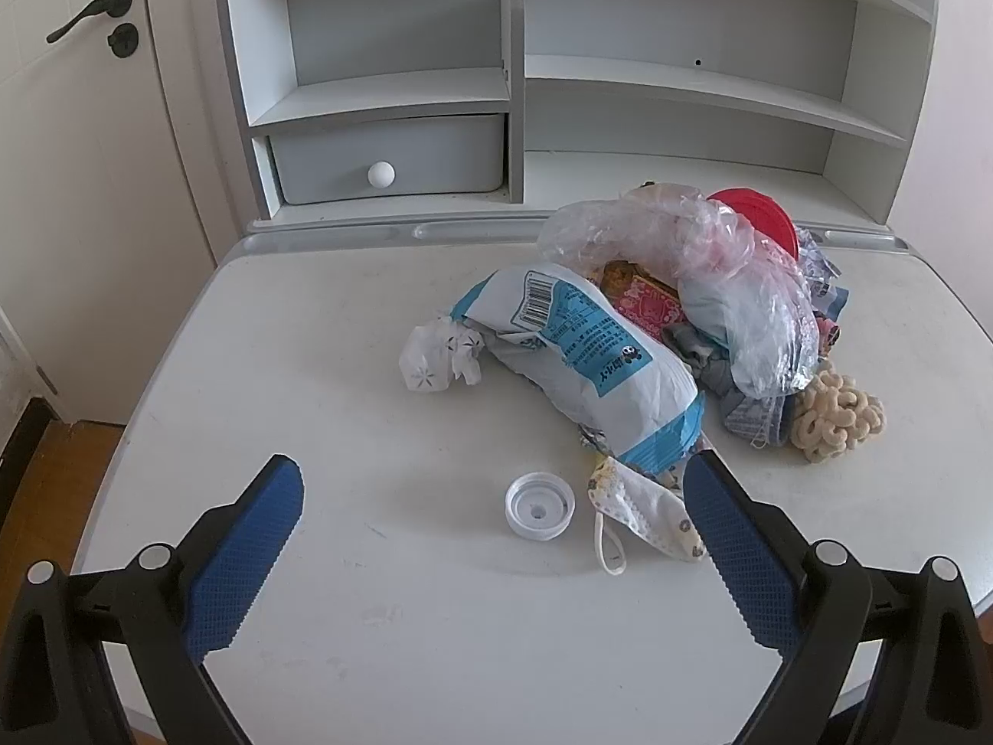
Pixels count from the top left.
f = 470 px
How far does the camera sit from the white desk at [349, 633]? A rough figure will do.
Relative to the camera, the white desk at [349, 633] sits at a depth of 17 cm.
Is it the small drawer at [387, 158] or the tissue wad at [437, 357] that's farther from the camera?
Depth comparison of the small drawer at [387, 158] and the tissue wad at [437, 357]: the farther is the small drawer.
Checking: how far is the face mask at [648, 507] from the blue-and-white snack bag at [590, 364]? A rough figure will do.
Going straight from the face mask at [648, 507] to the blue-and-white snack bag at [590, 364] covers 7 cm.
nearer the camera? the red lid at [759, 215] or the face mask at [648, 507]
Of the red lid at [759, 215] and the face mask at [648, 507], the camera is closer to the face mask.
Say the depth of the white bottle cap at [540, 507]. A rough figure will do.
The camera is separated from the white bottle cap at [540, 507] by 21 cm.
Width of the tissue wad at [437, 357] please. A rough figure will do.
From the image, the width of the tissue wad at [437, 357] is estimated at 4 cm.
